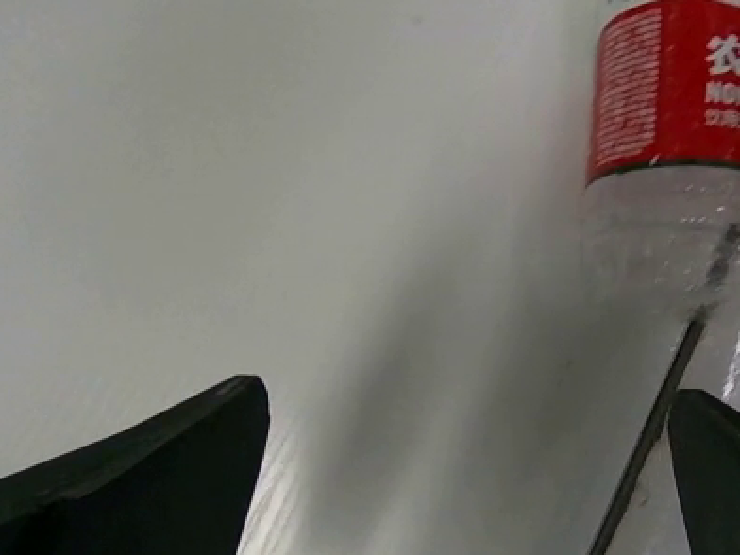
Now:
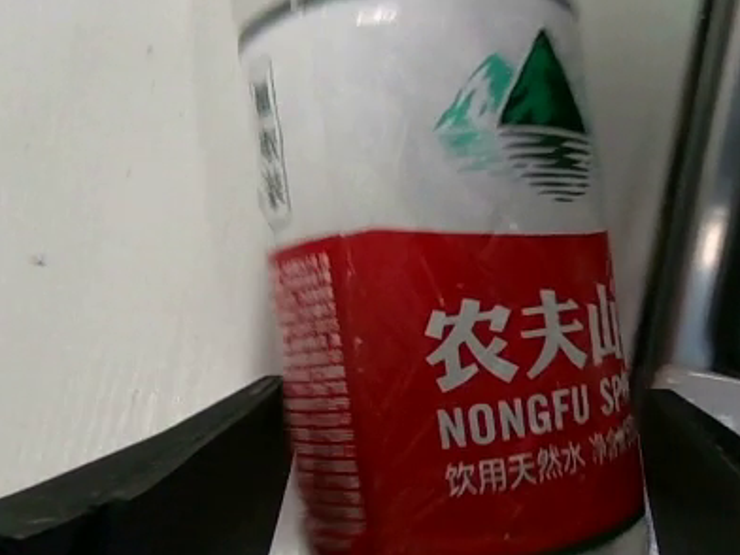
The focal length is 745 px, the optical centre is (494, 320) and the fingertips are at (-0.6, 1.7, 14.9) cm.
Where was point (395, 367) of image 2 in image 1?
[688, 60]
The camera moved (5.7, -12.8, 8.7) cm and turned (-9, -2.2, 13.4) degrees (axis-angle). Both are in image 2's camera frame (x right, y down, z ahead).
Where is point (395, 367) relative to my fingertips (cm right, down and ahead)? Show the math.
In image 1: (688, 60)
Lens distortion: small
Corrected for the turn = (688, 60) rotated by (9, 2.2, -13.4) degrees = (649, -129)
Parallax in y = -129 − 367 = -496 px
Pixels from centre = -129 − 320 = -449 px
Depth = (focal length × move down − pixels from centre × move ahead) / parallax = (745 × (-12.8) − (-449) × 8.7) / (-496) = (-9536 − (-3906.3)) / (-496) = -5629.7 / (-496) = 11.4 cm
Right of the camera = (x − centre x) × depth / focal length = (395 − 494) × 11.4 / 745 = -1.5 cm
Down from the camera = (y − centre y) × depth / focal length = (367 − 320) × 11.4 / 745 = 0.7 cm
From the fingertips = (right, down, depth) − fingertips = (-1.5, 0.7, 11.4) − (-0.6, 1.7, 14.9) = (-0.9, -1.0, -3.5) cm
Between the fingers? no
